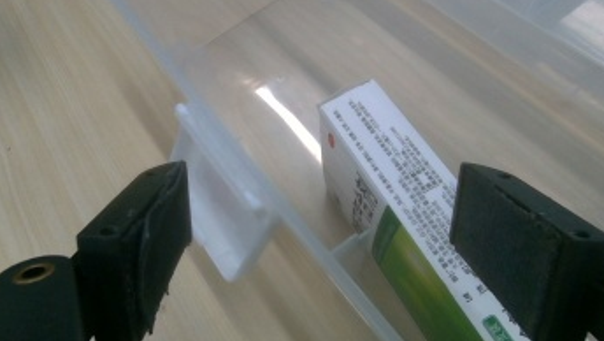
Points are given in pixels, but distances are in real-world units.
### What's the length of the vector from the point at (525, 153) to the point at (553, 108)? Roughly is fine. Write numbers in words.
Four centimetres.

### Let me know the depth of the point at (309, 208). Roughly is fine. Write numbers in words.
Twenty-five centimetres.

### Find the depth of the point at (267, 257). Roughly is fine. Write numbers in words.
Twenty-three centimetres.

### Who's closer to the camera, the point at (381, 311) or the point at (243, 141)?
The point at (381, 311).

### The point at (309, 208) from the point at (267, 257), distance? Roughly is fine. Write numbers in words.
Four centimetres.

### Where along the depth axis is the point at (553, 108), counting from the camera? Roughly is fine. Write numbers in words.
Twenty-six centimetres.

